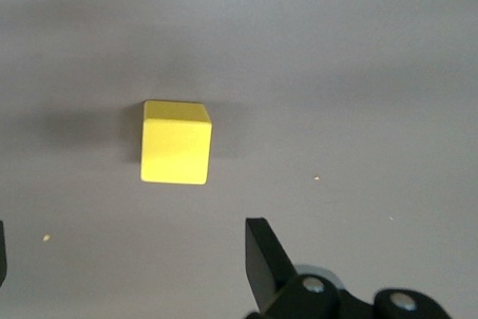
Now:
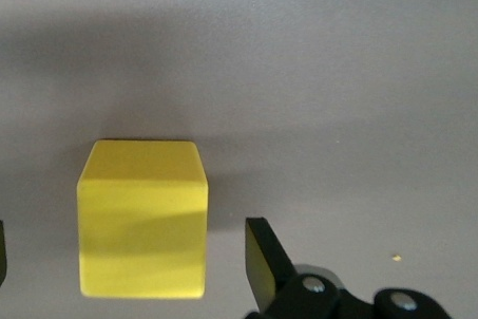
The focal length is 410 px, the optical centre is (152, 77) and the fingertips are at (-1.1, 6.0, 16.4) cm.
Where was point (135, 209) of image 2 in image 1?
[173, 134]
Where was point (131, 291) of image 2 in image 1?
[166, 178]
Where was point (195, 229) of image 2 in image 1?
[206, 145]
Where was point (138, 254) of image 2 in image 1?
[172, 158]
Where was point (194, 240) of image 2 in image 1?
[204, 151]
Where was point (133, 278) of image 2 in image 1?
[168, 171]
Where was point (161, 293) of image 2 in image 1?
[182, 180]
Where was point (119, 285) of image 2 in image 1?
[161, 175]
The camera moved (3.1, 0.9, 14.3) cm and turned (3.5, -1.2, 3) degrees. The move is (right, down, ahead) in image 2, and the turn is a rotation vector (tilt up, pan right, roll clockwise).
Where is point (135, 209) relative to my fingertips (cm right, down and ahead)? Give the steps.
Same point in image 1: (173, 134)
Lens distortion: small
Without the rotation = (173, 134) rotated by (-3.5, 1.2, -3) degrees = (186, 158)
Disparity in x = 186 − 135 = 51 px
Pixels from centre = 186 − 152 = 34 px
Depth = (focal length × move right − pixels from centre × move ahead) / disparity = (410 × 3.1 − 34 × 14.3) / 51 = (1271 − 486.2) / 51 = 784.8 / 51 = 15.4 cm
Right of the camera = (x − centre x) × depth / focal length = (135 − 152) × 15.4 / 410 = -0.6 cm
Down from the camera = (y − centre y) × depth / focal length = (209 − 77) × 15.4 / 410 = 5.0 cm
From the fingertips = (right, down, depth) − fingertips = (-0.6, 5.0, 15.4) − (-1.1, 6.0, 16.4) = (0.5, -1.0, -1.0) cm
Between the fingers? maybe
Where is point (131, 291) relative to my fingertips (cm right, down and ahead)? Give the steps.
Same point in image 1: (166, 178)
Lens distortion: small
Without the rotation = (166, 178) rotated by (-3.5, 1.2, -3) degrees = (181, 204)
Disparity in y = 204 − 291 = -87 px
Pixels from centre = 204 − 77 = 127 px
Depth = (focal length × move down − pixels from centre × move ahead) / disparity = (410 × 0.9 − 127 × 14.3) / (-87) = (369 − 1816.1) / (-87) = -1447.1 / (-87) = 16.6 cm
Right of the camera = (x − centre x) × depth / focal length = (131 − 152) × 16.6 / 410 = -0.9 cm
Down from the camera = (y − centre y) × depth / focal length = (291 − 77) × 16.6 / 410 = 8.7 cm
From the fingertips = (right, down, depth) − fingertips = (-0.9, 8.7, 16.6) − (-1.1, 6.0, 16.4) = (0.2, 2.7, 0.2) cm
Between the fingers? no
